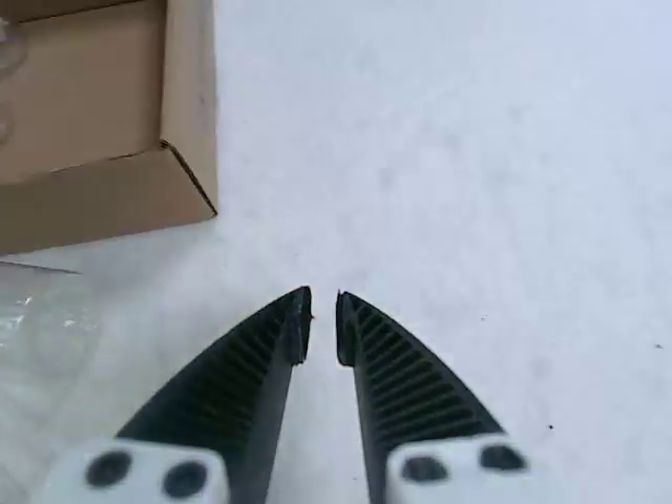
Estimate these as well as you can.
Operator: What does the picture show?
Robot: A two-fingered gripper over a white surface, with an open cardboard box and a clear plastic-looking item on the left.
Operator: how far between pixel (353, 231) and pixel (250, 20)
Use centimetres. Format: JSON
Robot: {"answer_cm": 14.9}
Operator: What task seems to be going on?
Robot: Unclear; perhaps moving clear items into or out of a box
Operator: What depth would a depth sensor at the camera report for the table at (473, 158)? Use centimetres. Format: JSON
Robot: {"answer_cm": 21.9}
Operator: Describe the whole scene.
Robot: A gripper with two dark, ribbed fingers points over a mostly empty white surface. An open brown cardboard box with something clear inside sits at the upper left. Below the box is a transparent, shiny item that looks like plastic.
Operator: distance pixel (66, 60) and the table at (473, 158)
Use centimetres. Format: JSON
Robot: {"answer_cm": 22.7}
